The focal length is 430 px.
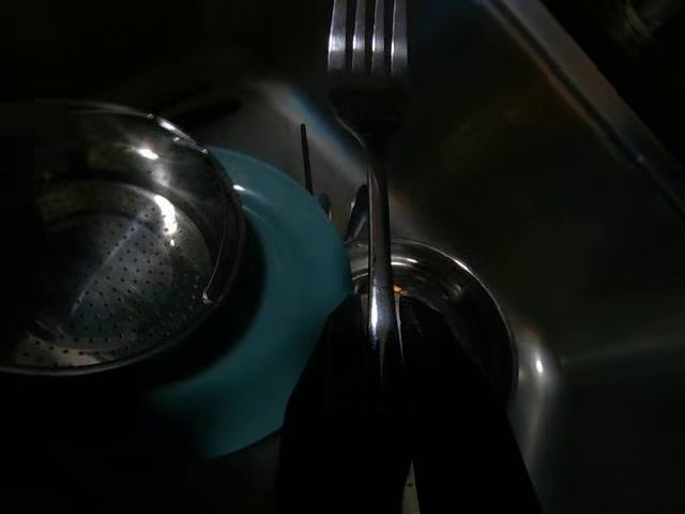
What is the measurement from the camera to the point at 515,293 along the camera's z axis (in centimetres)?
41.2

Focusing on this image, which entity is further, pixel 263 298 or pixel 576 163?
pixel 576 163

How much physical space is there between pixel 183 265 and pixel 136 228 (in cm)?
3.5

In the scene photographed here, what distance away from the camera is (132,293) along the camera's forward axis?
0.238 metres

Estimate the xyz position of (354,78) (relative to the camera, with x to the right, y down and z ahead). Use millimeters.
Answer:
(3, -50, 129)

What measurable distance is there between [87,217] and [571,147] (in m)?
0.324

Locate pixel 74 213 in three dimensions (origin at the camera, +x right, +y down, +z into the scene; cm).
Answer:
(-14.9, -1.9, 23.9)

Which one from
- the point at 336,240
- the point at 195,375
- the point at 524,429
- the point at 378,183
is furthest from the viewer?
the point at 524,429

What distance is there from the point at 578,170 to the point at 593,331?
155 millimetres

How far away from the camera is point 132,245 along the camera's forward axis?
0.803ft

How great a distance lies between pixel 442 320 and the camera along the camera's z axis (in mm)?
92

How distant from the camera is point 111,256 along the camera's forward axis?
0.241m

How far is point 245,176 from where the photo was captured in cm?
25.5

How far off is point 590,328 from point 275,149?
32.2 cm

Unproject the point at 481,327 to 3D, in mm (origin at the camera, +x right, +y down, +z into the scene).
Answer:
(106, 61, 332)

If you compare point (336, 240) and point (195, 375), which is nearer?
point (195, 375)

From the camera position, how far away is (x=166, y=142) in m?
0.224

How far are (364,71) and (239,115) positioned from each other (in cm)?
26.4

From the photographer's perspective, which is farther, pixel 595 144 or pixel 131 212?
pixel 595 144

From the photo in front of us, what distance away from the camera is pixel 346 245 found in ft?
1.059

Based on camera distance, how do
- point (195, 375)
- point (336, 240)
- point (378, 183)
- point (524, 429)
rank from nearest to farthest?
point (378, 183)
point (195, 375)
point (336, 240)
point (524, 429)

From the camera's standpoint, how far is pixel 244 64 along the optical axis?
36.6 cm

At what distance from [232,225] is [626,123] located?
10.92 inches
